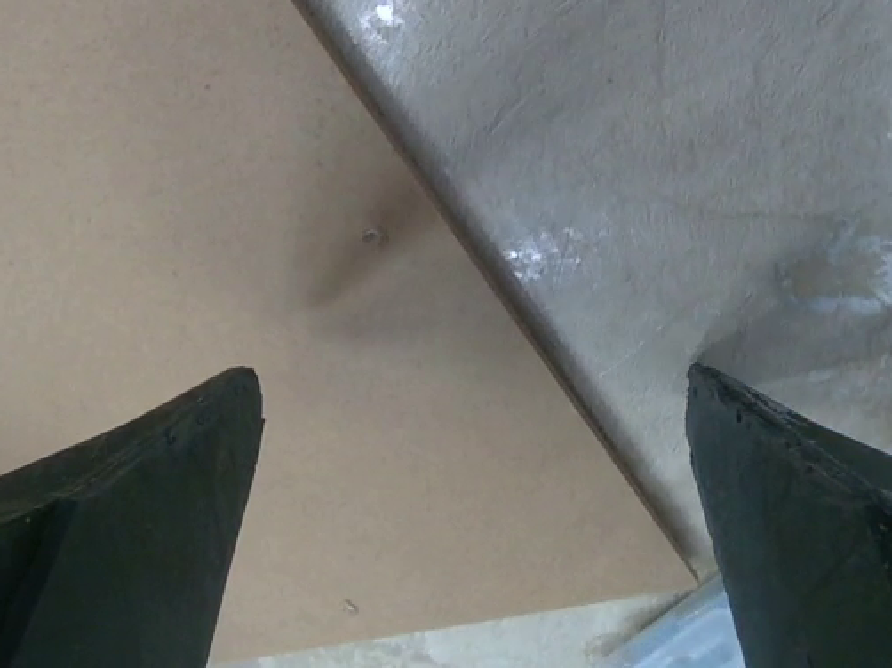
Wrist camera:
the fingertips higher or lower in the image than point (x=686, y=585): higher
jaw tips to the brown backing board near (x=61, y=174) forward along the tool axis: 4 cm
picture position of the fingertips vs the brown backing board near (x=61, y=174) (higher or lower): lower
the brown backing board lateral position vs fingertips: 9 cm left
